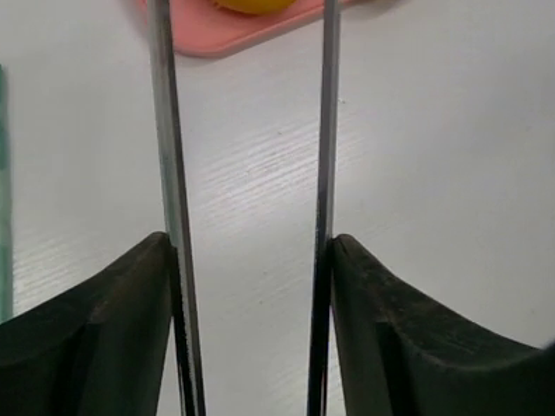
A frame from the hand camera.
What's the camera depth reading for point (56, 160)?
(1) 17 inches
(2) 12 inches
Answer: 2
Checking: how far is point (56, 160) from point (167, 297)?
(1) 8 inches
(2) 12 inches
(3) 19 inches
(4) 30 inches
Answer: 1
Kindly provide the distance between point (334, 216) and point (341, 18).
(1) 5 inches
(2) 10 inches
(3) 7 inches
(4) 14 inches
Answer: 1
the depth at point (167, 297)?
(1) 5 inches
(2) 4 inches
Answer: 1
Point (311, 217) — depth?
(1) 8 inches
(2) 13 inches
Answer: 2
Say the depth of point (444, 125).
(1) 21 inches
(2) 14 inches
Answer: 2
